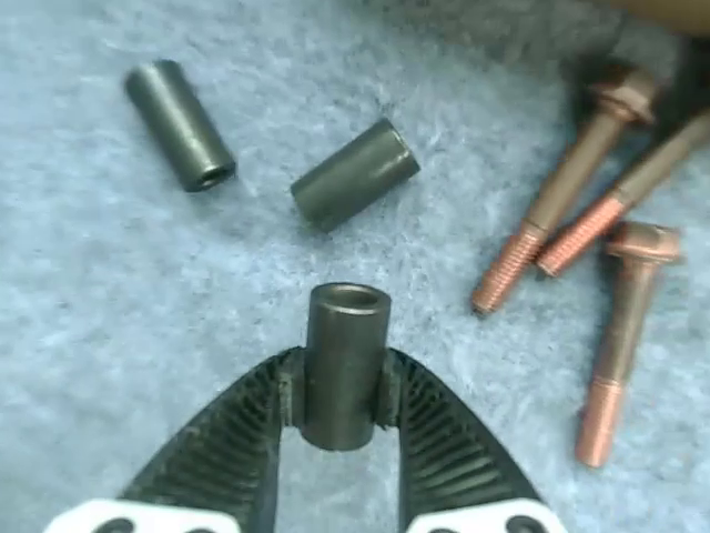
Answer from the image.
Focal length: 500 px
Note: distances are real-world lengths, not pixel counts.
- How far are the spot at [432, 364] and the spot at [497, 57] from each other? No need to be exact.
- 0.09 m.
- Estimate the distance between the camera and the spot at [649, 159]. No need to be exact.
- 0.13 m.
- Let me know the depth of the spot at [348, 391]. No need to be exact.
- 0.11 m.
- Distance from camera: which is greater, the spot at [432, 364] or the spot at [297, 424]?
- The spot at [432, 364].
- How far does the camera sit from the spot at [527, 111]? No need to be exact.
- 0.14 m.
- Estimate the real-world distance between the spot at [297, 424] and the spot at [257, 224]. No need to be exact.
- 0.07 m.
